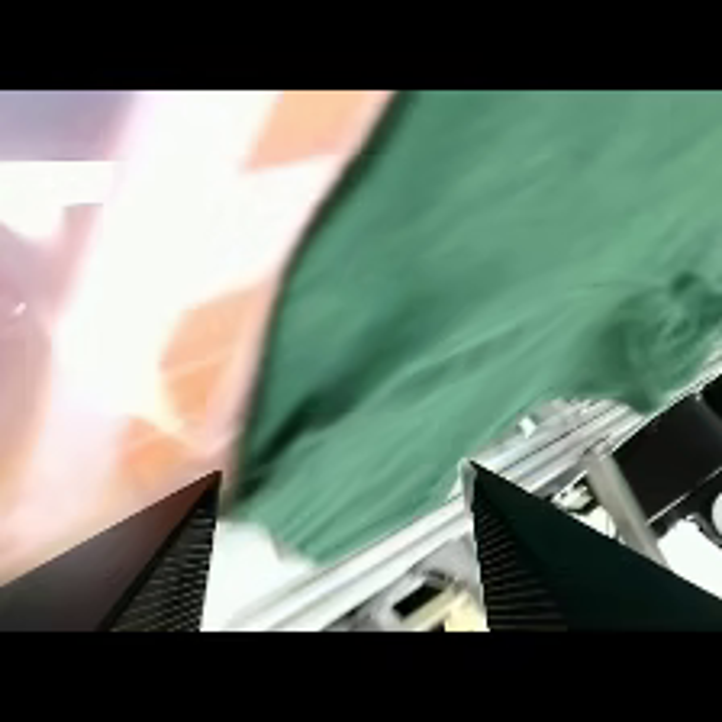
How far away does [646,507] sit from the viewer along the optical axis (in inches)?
28.91

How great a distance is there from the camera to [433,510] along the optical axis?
1.452ft

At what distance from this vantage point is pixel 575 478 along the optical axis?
63.1 centimetres

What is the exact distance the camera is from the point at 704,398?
0.722 metres

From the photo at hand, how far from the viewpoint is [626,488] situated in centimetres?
60.2

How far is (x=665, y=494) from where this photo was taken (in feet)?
2.359

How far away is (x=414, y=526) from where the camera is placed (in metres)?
0.450

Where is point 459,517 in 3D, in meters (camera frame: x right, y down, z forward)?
(0.076, 0.090, 0.483)

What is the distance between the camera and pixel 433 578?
50.3 centimetres

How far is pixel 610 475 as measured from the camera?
1.968 ft
